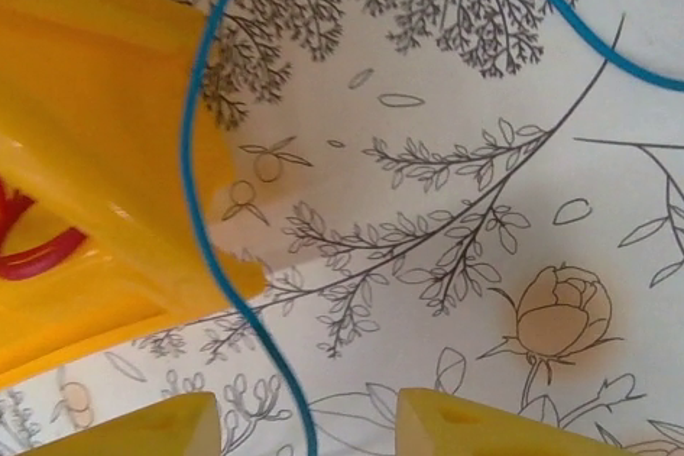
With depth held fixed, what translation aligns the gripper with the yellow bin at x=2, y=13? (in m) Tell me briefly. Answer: That's 0.038 m to the left and 0.063 m up.
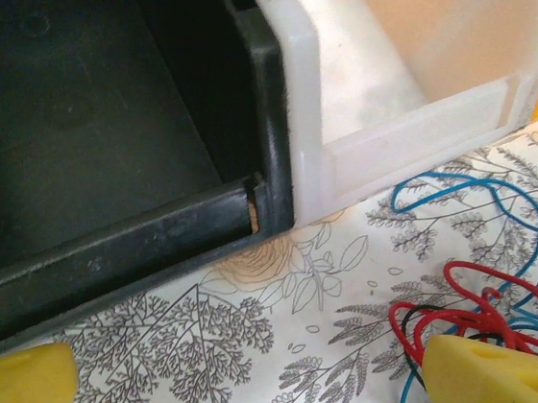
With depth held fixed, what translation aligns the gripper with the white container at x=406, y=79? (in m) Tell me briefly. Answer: That's 0.086 m to the right and 0.054 m up.
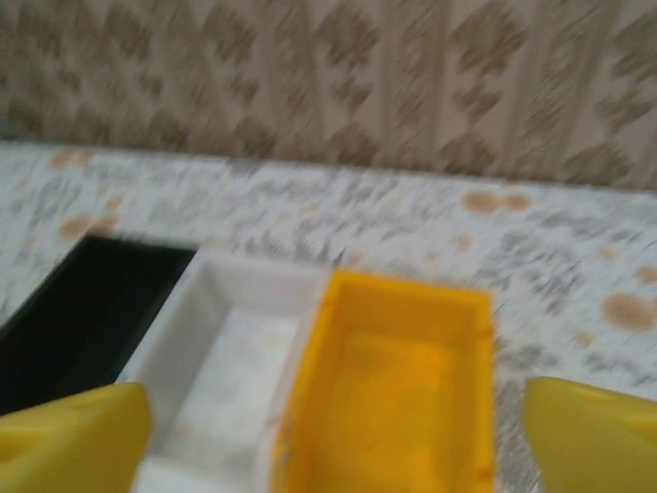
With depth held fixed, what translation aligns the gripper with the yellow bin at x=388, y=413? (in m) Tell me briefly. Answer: That's 0.045 m to the right and 0.179 m down.
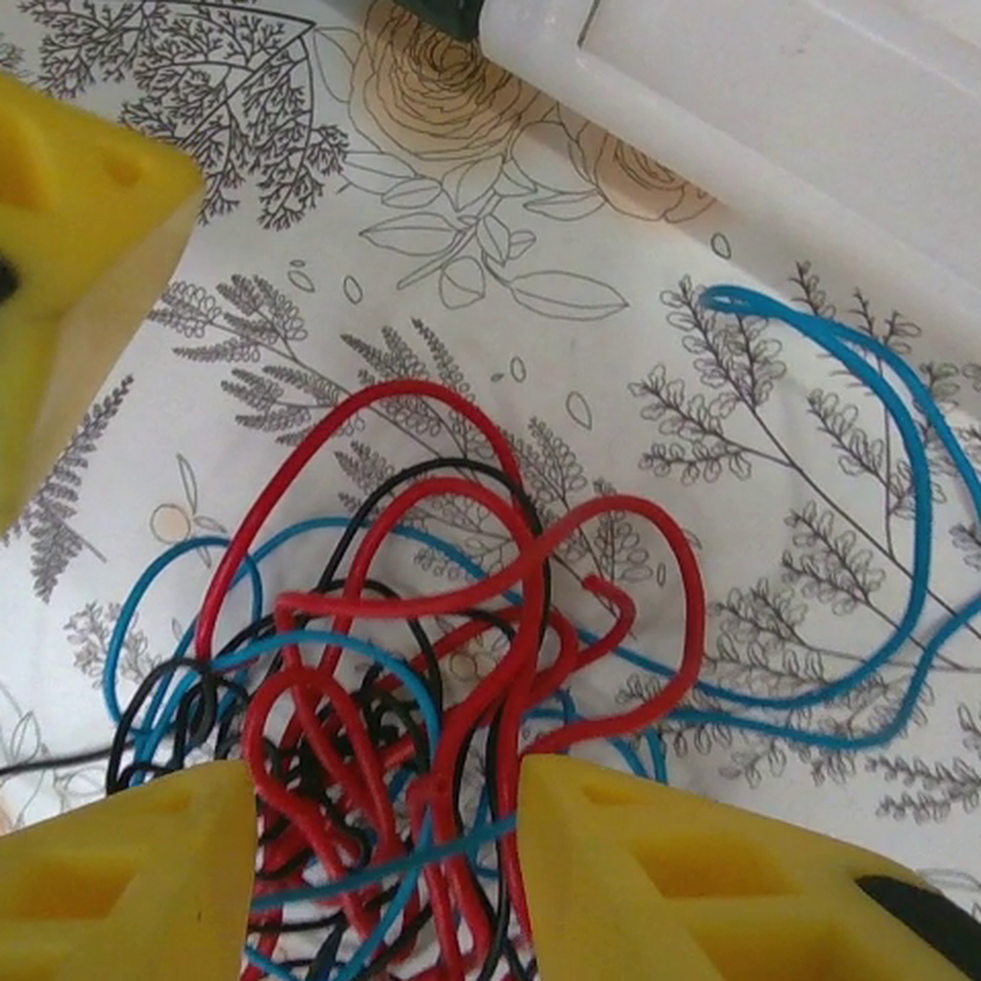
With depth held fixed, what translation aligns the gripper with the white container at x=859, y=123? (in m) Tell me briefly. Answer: That's 0.059 m to the right and 0.071 m up.
